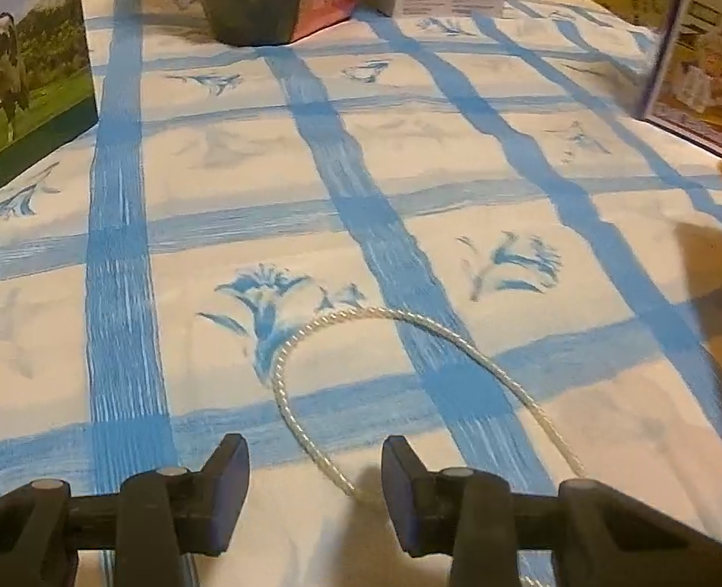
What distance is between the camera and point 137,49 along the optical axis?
1.313 feet

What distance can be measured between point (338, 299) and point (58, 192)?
0.16 metres

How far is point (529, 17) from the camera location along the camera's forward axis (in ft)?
1.89

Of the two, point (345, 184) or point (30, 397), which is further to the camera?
point (345, 184)

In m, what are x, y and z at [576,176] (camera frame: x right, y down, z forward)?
(0.130, -0.071, 0.319)

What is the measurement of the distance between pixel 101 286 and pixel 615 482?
0.21 m

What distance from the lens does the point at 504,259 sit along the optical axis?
25.4 cm

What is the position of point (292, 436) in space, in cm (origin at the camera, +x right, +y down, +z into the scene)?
(-2.2, 4.6, 17.9)

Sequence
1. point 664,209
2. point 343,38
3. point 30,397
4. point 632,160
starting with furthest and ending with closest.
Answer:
point 343,38
point 632,160
point 664,209
point 30,397

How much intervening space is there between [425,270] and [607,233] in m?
0.11

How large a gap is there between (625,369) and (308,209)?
16.0 cm

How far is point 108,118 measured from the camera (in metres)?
0.32

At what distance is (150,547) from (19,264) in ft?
0.65

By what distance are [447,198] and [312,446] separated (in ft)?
0.52

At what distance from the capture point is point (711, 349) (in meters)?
0.23

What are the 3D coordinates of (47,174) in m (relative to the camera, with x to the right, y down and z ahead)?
(-0.169, -0.066, 0.269)

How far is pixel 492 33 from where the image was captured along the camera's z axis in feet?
1.65

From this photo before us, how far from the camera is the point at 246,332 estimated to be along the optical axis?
208mm

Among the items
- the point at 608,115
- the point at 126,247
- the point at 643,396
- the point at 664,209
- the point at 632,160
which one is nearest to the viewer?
the point at 643,396

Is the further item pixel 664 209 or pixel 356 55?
pixel 356 55

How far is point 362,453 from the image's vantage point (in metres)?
0.18

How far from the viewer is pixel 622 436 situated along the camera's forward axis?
19.1 cm
